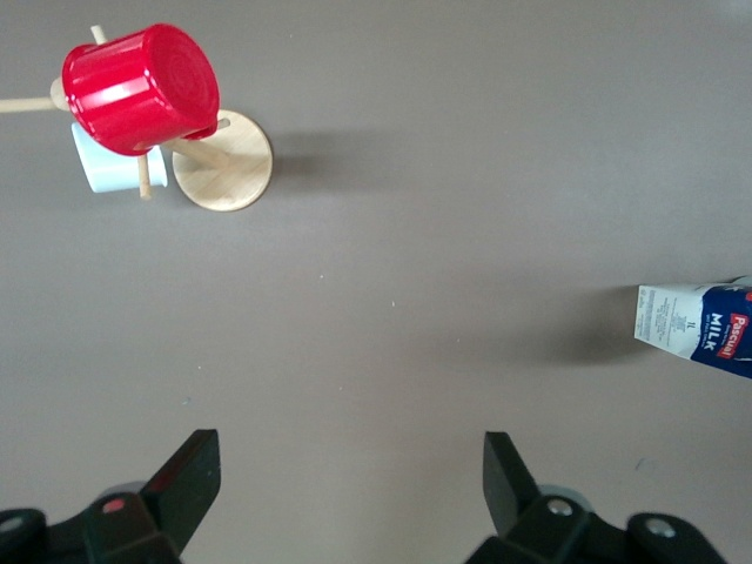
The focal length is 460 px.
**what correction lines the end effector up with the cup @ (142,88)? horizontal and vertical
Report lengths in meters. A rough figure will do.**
0.14 m left; 0.17 m up

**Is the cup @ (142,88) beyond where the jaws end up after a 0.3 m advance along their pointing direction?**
no

